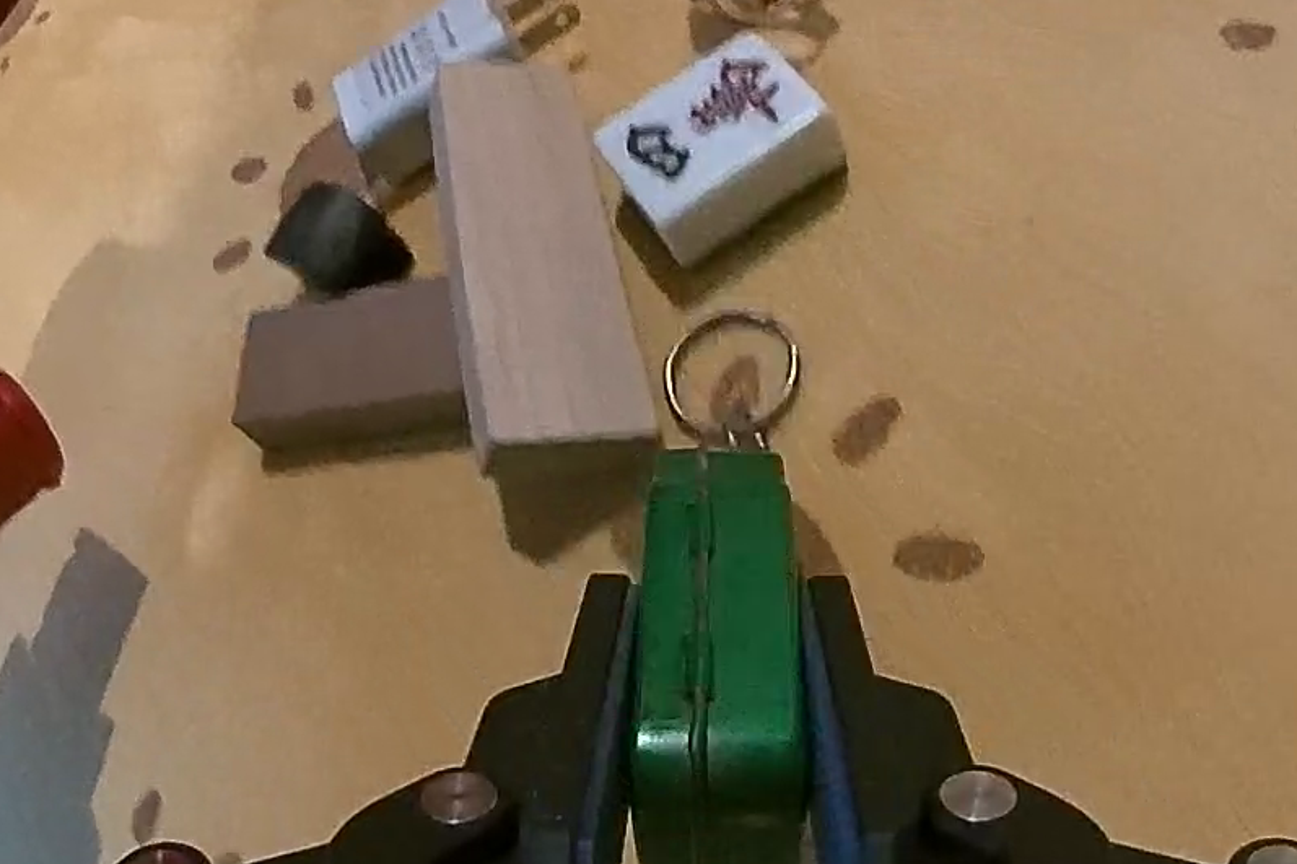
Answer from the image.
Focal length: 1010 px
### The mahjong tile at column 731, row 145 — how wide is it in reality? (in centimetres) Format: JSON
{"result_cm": 4.0}

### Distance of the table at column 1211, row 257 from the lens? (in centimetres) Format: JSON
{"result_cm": 16.6}

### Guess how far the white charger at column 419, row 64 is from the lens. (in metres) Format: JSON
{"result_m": 0.211}

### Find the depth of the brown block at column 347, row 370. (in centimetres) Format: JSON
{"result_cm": 18.8}

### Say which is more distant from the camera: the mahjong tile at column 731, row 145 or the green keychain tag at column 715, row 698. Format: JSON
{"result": "mahjong tile"}

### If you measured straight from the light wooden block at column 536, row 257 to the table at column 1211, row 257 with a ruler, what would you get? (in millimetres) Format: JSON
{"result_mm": 124}

